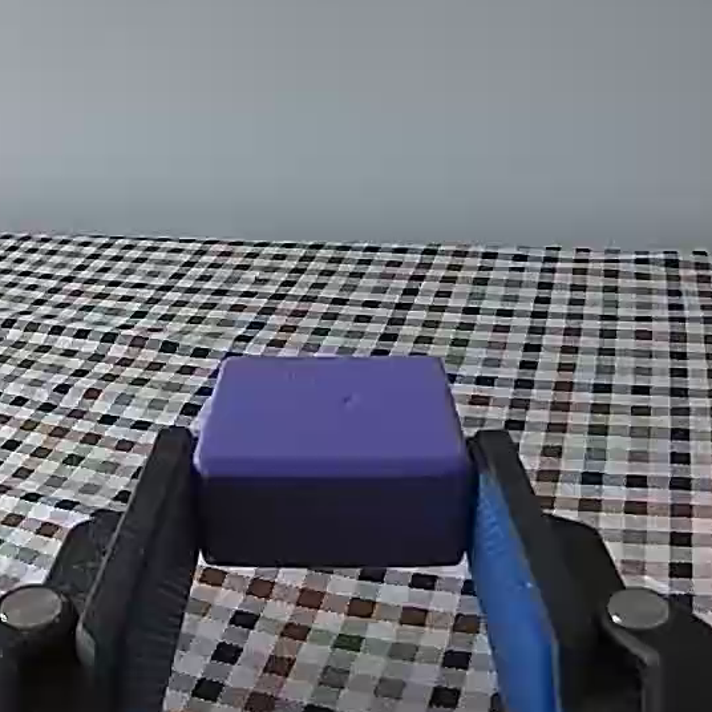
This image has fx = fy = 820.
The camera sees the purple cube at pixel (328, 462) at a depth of 4.4in.
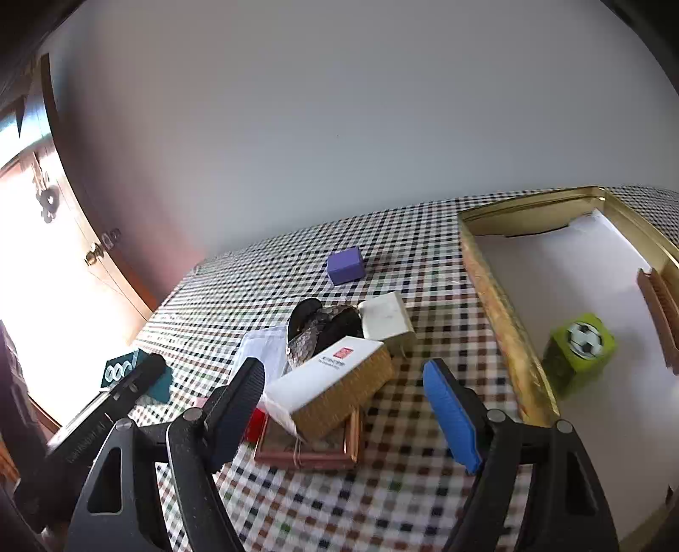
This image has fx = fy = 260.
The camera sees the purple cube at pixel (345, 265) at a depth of 10.8in.
